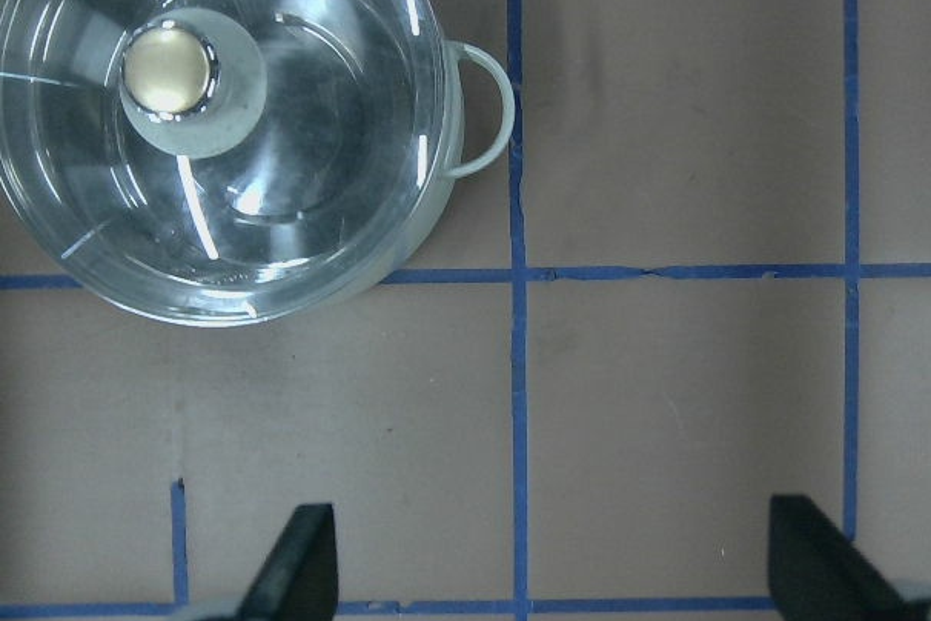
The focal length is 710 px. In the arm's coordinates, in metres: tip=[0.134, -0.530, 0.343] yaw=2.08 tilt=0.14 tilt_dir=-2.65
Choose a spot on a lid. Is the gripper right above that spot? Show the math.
Lid: pixel (223, 60)
Where the gripper would land: (513, 354)
Error right in the image ≈ -0.129 m
Error up in the image ≈ 0.152 m
Image right, in the arm's axes = (cos(yaw), sin(yaw)) = (cos(2.08), sin(2.08)) = (-0.487, 0.873)
Image up, in the arm's axes = (-sin(yaw), cos(yaw)) = (-0.873, -0.487)
Move = error right * image right + error up * image up = -0.129 * (-0.487, 0.873) + 0.152 * (-0.873, -0.487) = (-0.070, -0.187) m
Target = tip + move = (0.134, -0.530) + (-0.070, -0.187) = (0.064, -0.717) m
Distance to move = sqrt((-0.070)^2 + (-0.187)^2) = 0.200 m
Lined up (within 0.02 m)? 0.200 >= 0.02, so no
